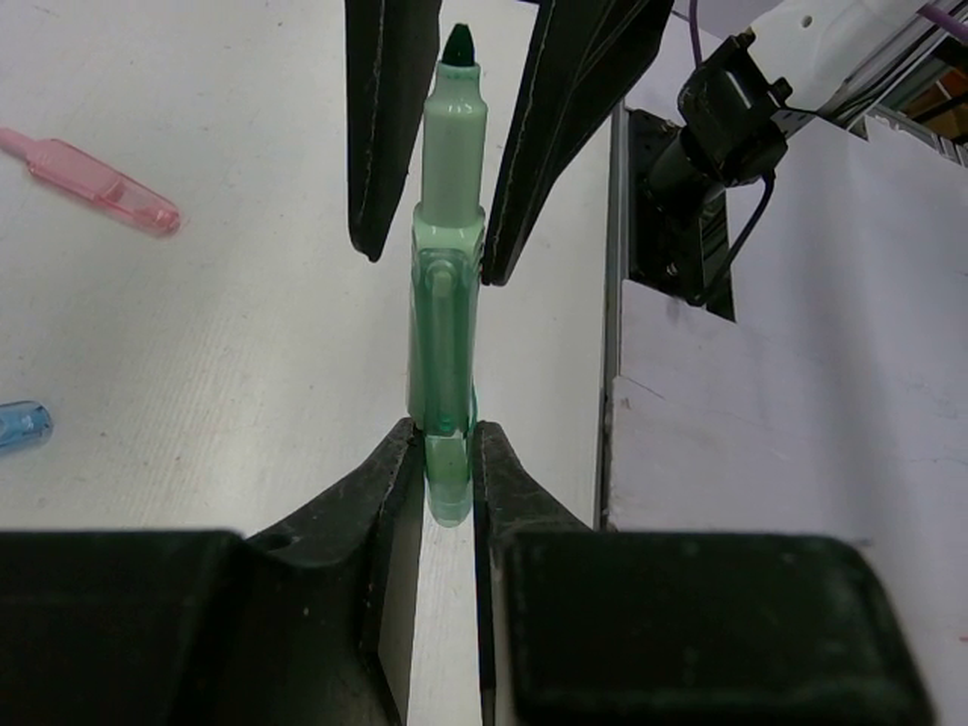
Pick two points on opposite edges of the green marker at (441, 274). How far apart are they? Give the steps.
Actual span ≈ 1.2 cm
Opposite edges: (411, 273), (478, 276)
Apparent span = sqrt((478 - 411)^2 + (276 - 273)^2) = 67 px
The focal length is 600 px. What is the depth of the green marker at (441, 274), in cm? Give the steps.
Depth = focal length * actual span / apparent span = 600 * 1.2 / 67 = 10.7 cm
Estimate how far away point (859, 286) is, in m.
0.616
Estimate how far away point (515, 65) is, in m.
0.547
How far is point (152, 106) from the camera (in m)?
0.395
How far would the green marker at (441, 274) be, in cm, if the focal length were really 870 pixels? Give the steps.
Depth = focal length * actual span / apparent span = 870 * 1.2 / 67 = 15.6 cm
